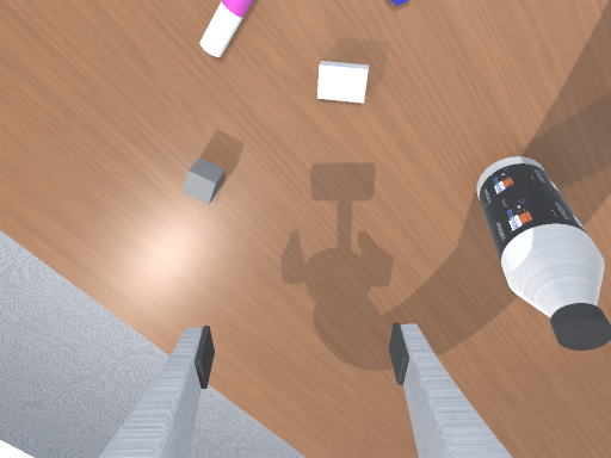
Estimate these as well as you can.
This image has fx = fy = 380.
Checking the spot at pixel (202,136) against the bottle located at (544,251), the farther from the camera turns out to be the spot at pixel (202,136).
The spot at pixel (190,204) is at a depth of 472 millimetres.
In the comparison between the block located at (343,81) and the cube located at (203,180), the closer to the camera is the block.
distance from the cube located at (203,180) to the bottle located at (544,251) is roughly 317 millimetres
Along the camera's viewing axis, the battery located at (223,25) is 324 millimetres out.
